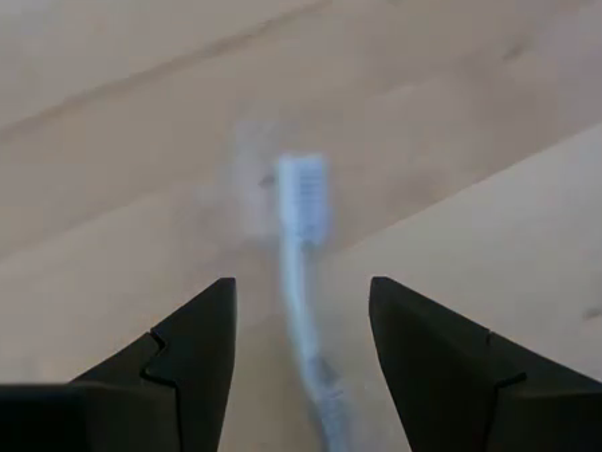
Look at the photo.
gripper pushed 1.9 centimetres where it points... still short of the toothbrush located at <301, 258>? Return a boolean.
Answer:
True
